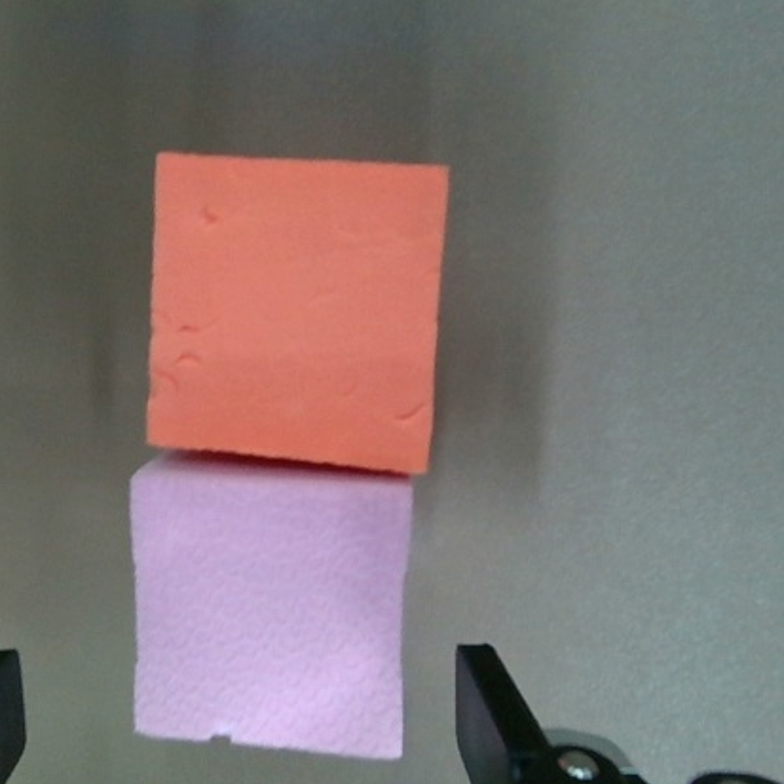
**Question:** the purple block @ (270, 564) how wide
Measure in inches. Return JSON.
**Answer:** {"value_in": 2.3}

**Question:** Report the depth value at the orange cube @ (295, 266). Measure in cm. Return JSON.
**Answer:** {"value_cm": 15.3}

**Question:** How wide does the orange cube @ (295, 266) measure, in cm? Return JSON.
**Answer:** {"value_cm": 6.0}

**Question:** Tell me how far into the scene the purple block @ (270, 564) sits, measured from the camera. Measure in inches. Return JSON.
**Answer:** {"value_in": 6.1}

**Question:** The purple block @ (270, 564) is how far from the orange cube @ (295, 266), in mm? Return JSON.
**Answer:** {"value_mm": 63}

